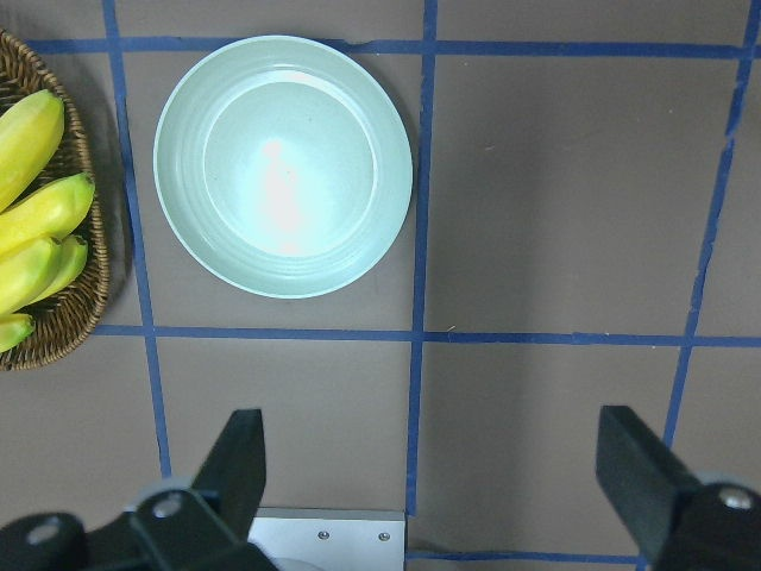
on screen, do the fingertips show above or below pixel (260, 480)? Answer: above
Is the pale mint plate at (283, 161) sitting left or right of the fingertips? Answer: left
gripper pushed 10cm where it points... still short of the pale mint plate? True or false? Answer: true
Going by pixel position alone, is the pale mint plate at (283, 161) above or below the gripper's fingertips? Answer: above
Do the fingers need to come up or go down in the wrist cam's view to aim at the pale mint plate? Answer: up
